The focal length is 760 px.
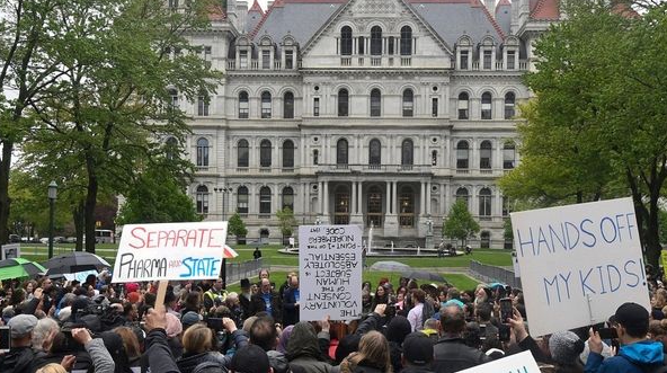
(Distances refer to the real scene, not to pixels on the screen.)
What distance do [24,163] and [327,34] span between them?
36549 millimetres

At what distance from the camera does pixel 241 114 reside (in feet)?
232

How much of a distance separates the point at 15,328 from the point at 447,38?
68281mm

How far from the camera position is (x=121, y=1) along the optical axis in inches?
1148

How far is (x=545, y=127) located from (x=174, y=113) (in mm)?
16872

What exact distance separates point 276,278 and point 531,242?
25889mm

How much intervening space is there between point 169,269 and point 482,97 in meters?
64.8

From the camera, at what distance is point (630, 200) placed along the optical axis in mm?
6362

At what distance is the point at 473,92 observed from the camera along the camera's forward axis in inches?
2731

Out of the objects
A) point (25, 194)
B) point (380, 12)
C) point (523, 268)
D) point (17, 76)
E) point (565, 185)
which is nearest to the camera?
point (523, 268)

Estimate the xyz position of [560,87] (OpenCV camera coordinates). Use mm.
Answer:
(9025, -3940, 30094)

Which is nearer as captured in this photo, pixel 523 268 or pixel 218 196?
pixel 523 268

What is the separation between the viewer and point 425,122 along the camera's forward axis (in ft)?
223

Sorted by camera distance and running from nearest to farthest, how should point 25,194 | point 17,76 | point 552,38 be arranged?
point 17,76
point 552,38
point 25,194

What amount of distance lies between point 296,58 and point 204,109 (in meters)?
9.71

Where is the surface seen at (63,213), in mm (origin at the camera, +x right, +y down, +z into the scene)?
(-21884, 2201, 62062)

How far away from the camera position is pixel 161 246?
290 inches

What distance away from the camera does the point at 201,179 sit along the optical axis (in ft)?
230

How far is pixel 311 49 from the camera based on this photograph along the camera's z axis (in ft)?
224

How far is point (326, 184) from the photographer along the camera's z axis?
223 feet

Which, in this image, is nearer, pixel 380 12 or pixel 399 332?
pixel 399 332

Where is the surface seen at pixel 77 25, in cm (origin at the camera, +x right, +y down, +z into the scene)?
(-904, -568, 2712)

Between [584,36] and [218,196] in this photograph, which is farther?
[218,196]
